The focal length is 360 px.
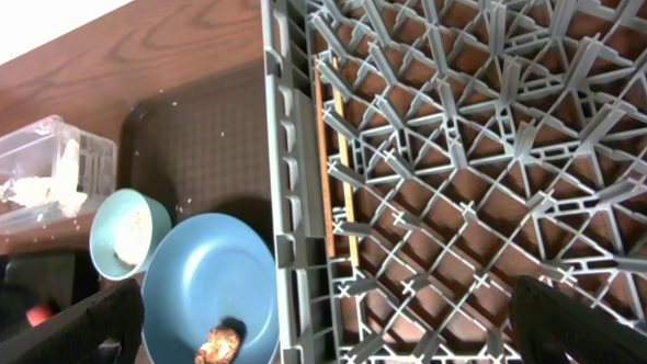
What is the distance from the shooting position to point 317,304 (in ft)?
1.162

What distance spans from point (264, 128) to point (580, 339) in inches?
17.02

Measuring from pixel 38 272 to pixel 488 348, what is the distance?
69.7cm

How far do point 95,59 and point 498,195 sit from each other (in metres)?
0.717

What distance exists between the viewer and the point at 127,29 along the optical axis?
0.638 m

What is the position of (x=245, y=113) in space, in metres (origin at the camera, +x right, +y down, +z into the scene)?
(-0.106, -0.093, 0.484)

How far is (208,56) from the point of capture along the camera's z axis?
536 millimetres

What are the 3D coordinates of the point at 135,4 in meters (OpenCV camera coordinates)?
(-0.341, -0.322, 0.642)

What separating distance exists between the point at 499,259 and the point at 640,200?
0.391 ft

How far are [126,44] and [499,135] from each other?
0.630 meters

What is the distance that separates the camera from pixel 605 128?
26.8cm

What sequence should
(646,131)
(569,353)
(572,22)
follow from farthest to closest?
1. (572,22)
2. (646,131)
3. (569,353)

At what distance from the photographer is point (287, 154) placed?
351 mm

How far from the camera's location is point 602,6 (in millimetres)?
314

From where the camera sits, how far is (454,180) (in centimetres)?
35.0

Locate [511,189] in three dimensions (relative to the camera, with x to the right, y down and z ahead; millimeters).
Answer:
(174, 7, 325)

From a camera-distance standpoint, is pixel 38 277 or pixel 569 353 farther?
pixel 38 277

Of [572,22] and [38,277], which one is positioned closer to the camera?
[572,22]

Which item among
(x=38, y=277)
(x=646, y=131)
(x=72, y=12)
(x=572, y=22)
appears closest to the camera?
(x=646, y=131)

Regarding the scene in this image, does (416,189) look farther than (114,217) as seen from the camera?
No

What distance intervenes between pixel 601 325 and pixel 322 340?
12.71 inches

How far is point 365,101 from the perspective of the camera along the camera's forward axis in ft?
1.303

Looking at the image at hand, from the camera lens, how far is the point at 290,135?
0.368 metres
